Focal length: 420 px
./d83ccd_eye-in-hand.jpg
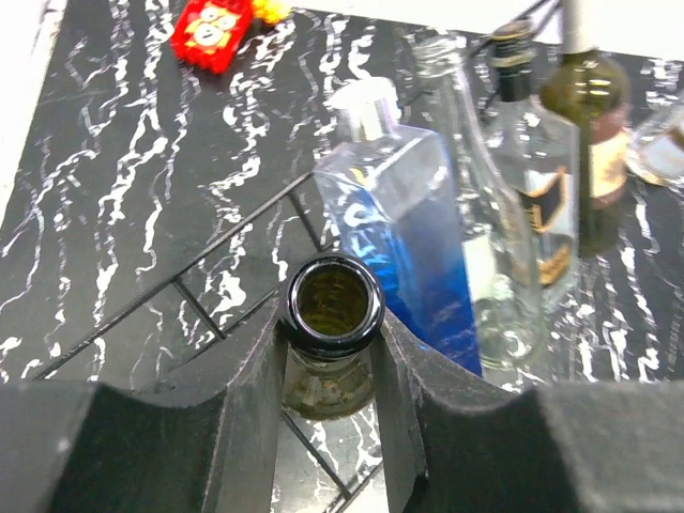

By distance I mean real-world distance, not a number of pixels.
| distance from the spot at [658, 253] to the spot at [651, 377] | 16.4 cm |
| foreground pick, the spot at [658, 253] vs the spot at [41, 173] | The spot at [41, 173] |
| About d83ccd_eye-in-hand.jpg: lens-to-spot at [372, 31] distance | 58.6 cm |
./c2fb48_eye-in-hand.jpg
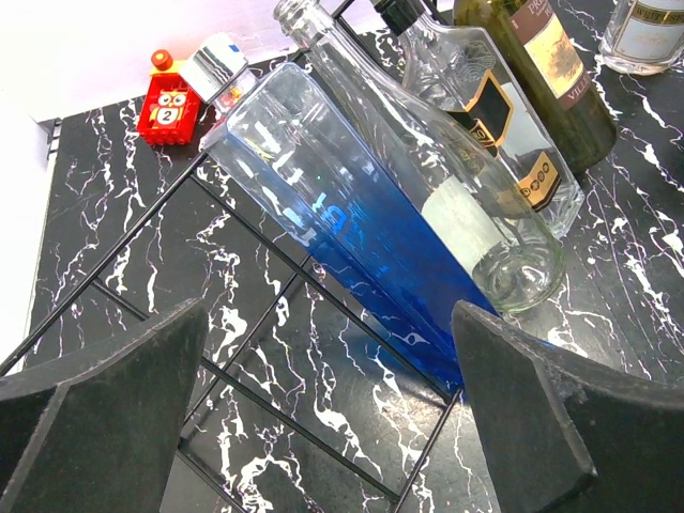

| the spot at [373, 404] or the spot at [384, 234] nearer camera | The spot at [384, 234] |
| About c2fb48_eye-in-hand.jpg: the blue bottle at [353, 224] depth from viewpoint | 25.7 cm |
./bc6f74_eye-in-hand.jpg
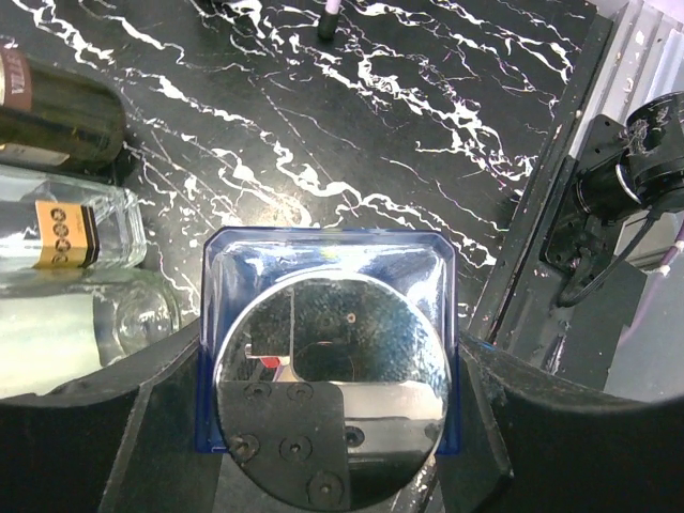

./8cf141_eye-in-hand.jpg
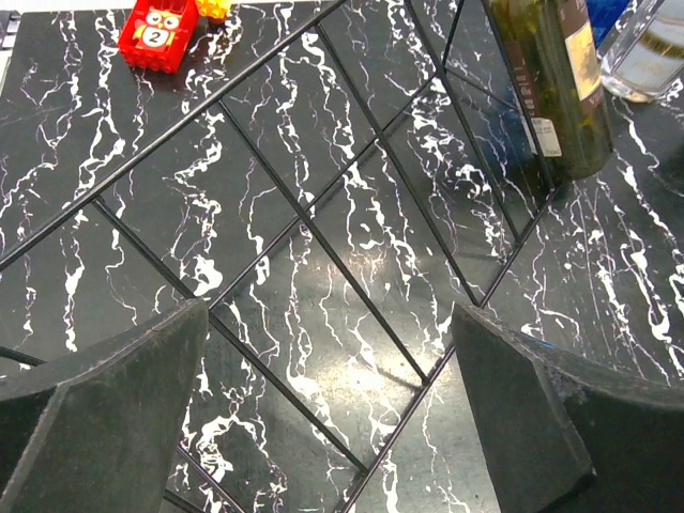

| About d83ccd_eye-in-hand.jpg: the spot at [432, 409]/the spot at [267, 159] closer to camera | The spot at [432, 409] |
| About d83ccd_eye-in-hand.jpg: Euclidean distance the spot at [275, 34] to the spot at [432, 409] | 59.8 cm |
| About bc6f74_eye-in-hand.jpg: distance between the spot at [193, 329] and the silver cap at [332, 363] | 4.2 cm |
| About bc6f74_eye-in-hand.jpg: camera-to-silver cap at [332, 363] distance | 8.8 cm |
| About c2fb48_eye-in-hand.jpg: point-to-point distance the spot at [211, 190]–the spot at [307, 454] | 31.9 cm |
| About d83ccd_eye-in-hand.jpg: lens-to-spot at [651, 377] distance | 47.5 cm |
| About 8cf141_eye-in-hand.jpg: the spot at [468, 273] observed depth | 41.9 cm |
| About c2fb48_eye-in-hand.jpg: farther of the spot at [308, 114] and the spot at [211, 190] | The spot at [211, 190] |
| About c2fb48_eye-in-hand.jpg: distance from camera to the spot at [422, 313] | 29.2 cm |
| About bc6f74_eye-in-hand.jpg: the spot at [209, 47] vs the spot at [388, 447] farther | The spot at [209, 47] |
